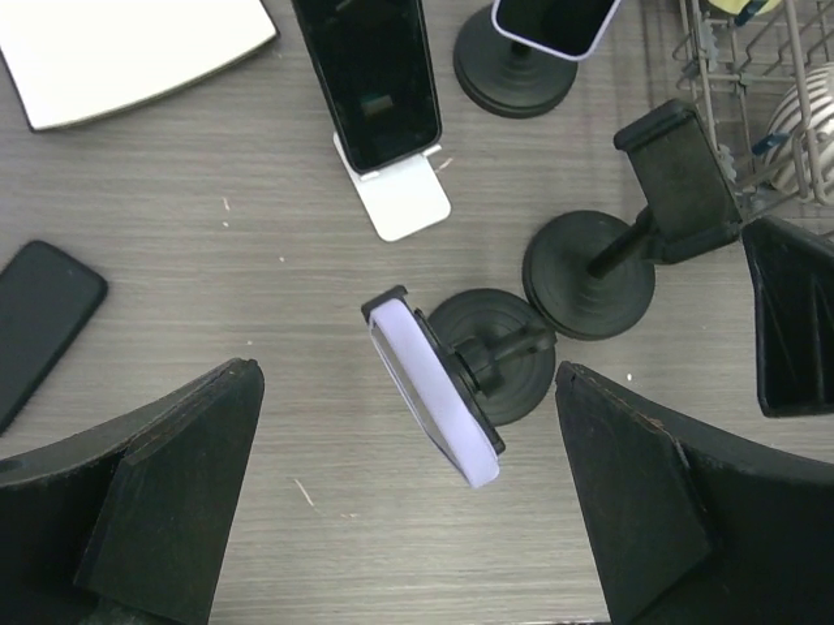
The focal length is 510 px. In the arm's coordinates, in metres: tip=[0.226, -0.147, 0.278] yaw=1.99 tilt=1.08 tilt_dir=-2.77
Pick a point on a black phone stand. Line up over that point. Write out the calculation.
Black phone stand: pixel (502, 356)
Spot straight below the gripper: (400, 384)
Gap right in the picture: about 0.053 m
Gap up in the picture: about 0.018 m
Picture right, in the arm's axes = (cos(yaw), sin(yaw)) = (cos(1.99), sin(1.99)) = (-0.407, 0.913)
Picture up, in the arm's axes = (-sin(yaw), cos(yaw)) = (-0.913, -0.407)
Move = gap right * picture right + gap up * picture up = 0.053 * (-0.407, 0.913) + 0.018 * (-0.913, -0.407) = (-0.038, 0.041) m
New position = tip + move = (0.226, -0.147) + (-0.038, 0.041) = (0.188, -0.106) m
Distance to move = sqrt((-0.038)^2 + 0.041^2) = 0.056 m
Already lined up (within 0.02 m)? 0.056 >= 0.02, so no
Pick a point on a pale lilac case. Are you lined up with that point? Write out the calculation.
Pale lilac case: pixel (433, 408)
Spot straight below the gripper: (400, 384)
Gap right in the picture: about 0.012 m
Gap up in the picture: about -0.008 m
Picture right, in the arm's axes = (cos(yaw), sin(yaw)) = (cos(1.99), sin(1.99)) = (-0.407, 0.913)
Picture up, in the arm's axes = (-sin(yaw), cos(yaw)) = (-0.913, -0.407)
Move = gap right * picture right + gap up * picture up = 0.012 * (-0.407, 0.913) + (-0.008) * (-0.913, -0.407) = (0.002, 0.014) m
New position = tip + move = (0.226, -0.147) + (0.002, 0.014) = (0.228, -0.133) m
Distance to move = sqrt(0.002^2 + 0.014^2) = 0.014 m
Lined up (within 0.02 m)? 0.014 < 0.02, so yes
